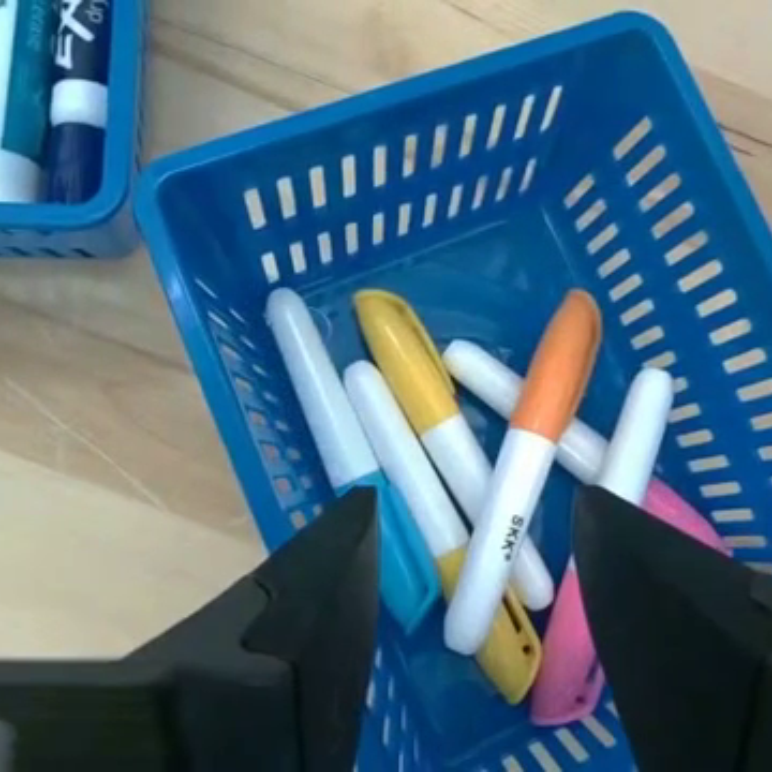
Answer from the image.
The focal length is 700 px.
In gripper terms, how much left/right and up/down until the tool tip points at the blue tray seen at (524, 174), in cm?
Before approaching the blue tray seen at (524, 174), the arm must first move 2 cm to the right and 5 cm up.

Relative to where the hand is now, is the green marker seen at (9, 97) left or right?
To bring the tool in line with the green marker seen at (9, 97), nudge it left.

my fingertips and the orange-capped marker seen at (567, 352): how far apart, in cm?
Straight-line range from the fingertips to the orange-capped marker seen at (567, 352): 7 cm.

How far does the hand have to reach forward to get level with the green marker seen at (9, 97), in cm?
Along the gripper's pointing direction, the green marker seen at (9, 97) lies ahead of the fingertips by 8 cm.

